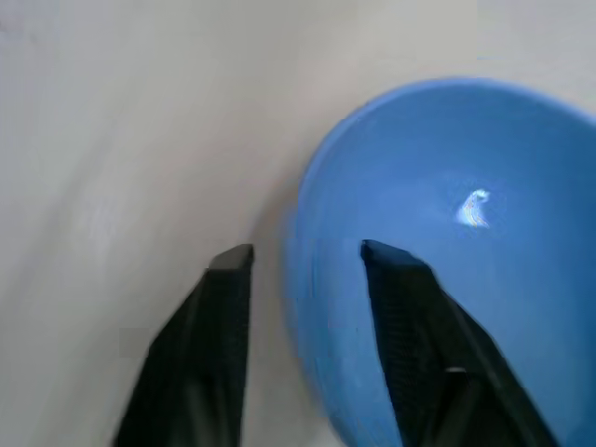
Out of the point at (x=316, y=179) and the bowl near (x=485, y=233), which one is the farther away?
The bowl near (x=485, y=233)
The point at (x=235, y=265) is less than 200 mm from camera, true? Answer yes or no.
Yes
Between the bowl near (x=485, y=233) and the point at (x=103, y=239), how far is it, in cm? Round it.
15 cm
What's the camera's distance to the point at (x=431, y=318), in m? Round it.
0.07 m
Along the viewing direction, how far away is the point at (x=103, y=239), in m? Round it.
0.14 m
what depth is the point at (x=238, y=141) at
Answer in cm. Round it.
16 cm
